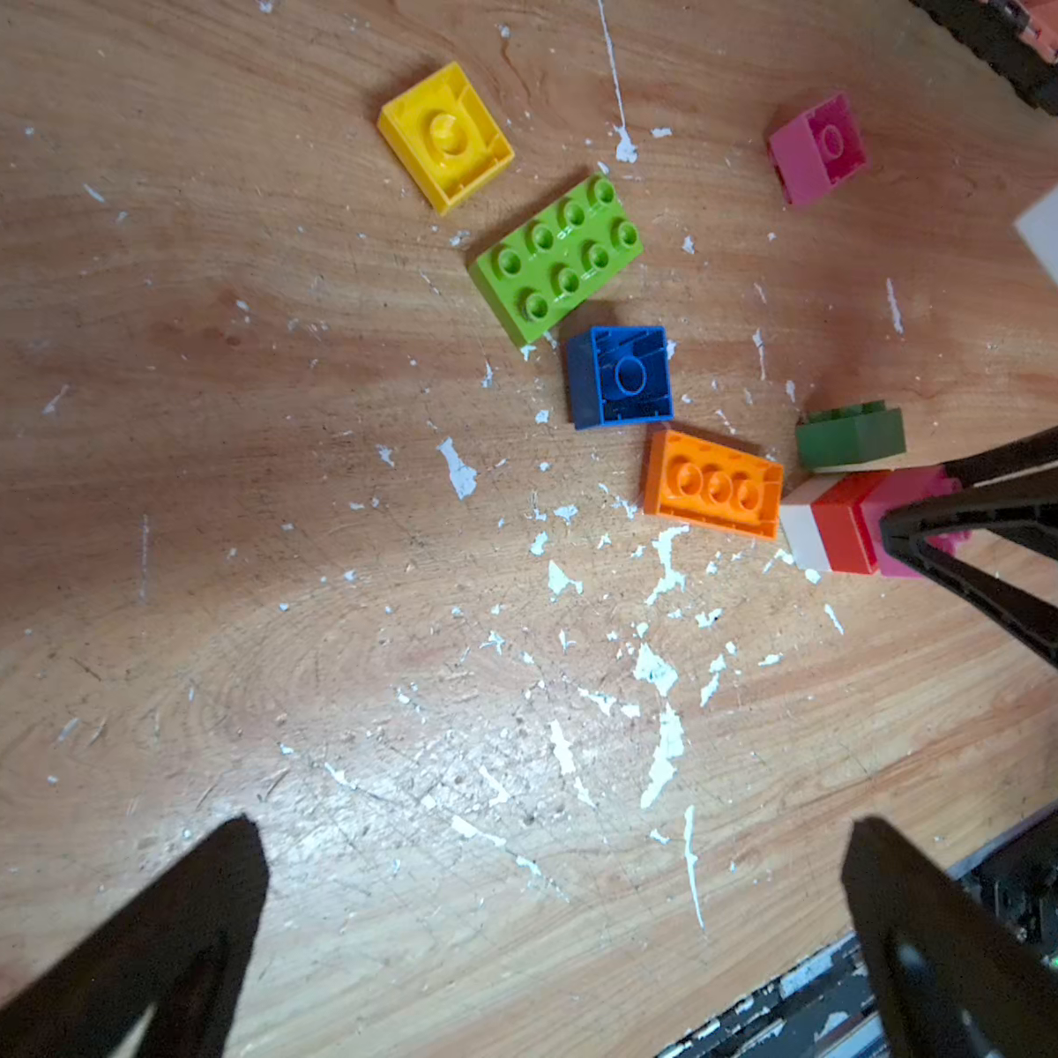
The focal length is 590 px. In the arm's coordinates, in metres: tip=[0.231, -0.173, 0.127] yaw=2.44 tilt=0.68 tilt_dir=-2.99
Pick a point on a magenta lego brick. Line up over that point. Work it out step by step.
Magenta lego brick: pixel (820, 156)
Going straight down, the gripper lands at: (389, 686)
Gap right in the image ≈ 0.173 m
Gap up in the image ≈ 0.196 m
Image right, in the arm's axes = (cos(yaw), sin(yaw)) = (cos(2.44), sin(2.44)) = (-0.764, 0.645)
Image up, in the arm's axes = (-sin(yaw), cos(yaw)) = (-0.645, -0.764)
Move = gap right * image right + gap up * image up = 0.173 * (-0.764, 0.645) + 0.196 * (-0.645, -0.764) = (-0.259, -0.038) m
Goal = tip + move = (0.231, -0.173) + (-0.259, -0.038) = (-0.028, -0.211) m
Length of the move = sqrt((-0.259)^2 + (-0.038)^2) = 0.262 m
Already lined up (within 0.02 m)? 0.262 >= 0.02, so no
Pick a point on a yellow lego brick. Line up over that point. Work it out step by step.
Yellow lego brick: pixel (438, 126)
Going straight down, the gripper lands at: (389, 686)
Gap right in the image ≈ 0.012 m
Gap up in the image ≈ 0.171 m
Image right, in the arm's axes = (cos(yaw), sin(yaw)) = (cos(2.44), sin(2.44)) = (-0.764, 0.645)
Image up, in the arm's axes = (-sin(yaw), cos(yaw)) = (-0.645, -0.764)
Move = gap right * image right + gap up * image up = 0.012 * (-0.764, 0.645) + 0.171 * (-0.645, -0.764) = (-0.119, -0.123) m
Goal = tip + move = (0.231, -0.173) + (-0.119, -0.123) = (0.112, -0.296) m
Length of the move = sqrt((-0.119)^2 + (-0.123)^2) = 0.171 m
Already lined up (within 0.02 m)? 0.171 >= 0.02, so no
